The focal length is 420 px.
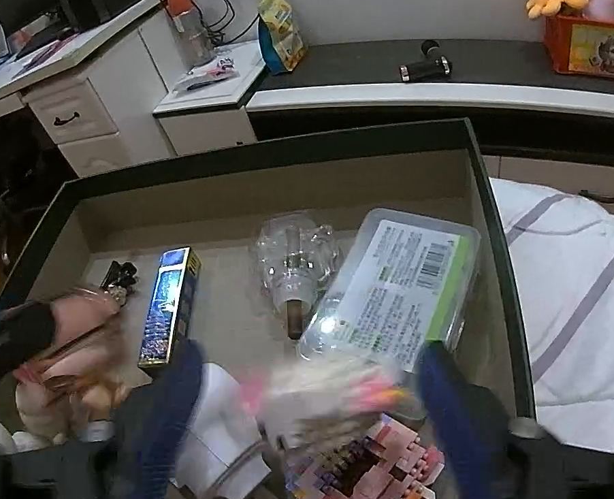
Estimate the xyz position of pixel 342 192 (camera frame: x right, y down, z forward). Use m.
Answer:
(0.020, -0.033, 0.242)

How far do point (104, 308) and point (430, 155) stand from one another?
19.0 cm

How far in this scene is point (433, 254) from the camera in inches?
7.12

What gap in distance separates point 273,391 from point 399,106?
0.882 metres

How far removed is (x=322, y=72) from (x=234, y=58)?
302 millimetres

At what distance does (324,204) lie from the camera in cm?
24.9

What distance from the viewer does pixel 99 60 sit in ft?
2.977

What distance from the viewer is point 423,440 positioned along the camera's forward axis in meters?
0.152

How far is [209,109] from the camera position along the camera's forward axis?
1.058 metres

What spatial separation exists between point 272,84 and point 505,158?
641mm

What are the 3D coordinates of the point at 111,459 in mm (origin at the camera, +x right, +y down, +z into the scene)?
(-39, 42, 70)

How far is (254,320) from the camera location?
0.730ft

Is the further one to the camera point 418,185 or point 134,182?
point 134,182

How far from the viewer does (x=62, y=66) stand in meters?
0.854

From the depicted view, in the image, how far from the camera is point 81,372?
0.575 ft

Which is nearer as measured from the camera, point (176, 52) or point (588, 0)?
point (588, 0)

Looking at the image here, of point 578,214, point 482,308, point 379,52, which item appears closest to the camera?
point 482,308

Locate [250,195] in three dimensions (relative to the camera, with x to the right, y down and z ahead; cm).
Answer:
(-3.5, -3.3, 25.5)

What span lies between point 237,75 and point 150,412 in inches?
45.27

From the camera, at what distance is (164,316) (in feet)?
0.713

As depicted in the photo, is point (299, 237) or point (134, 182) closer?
point (299, 237)

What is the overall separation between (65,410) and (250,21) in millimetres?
1299

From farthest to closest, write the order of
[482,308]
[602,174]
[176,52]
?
[176,52] → [602,174] → [482,308]
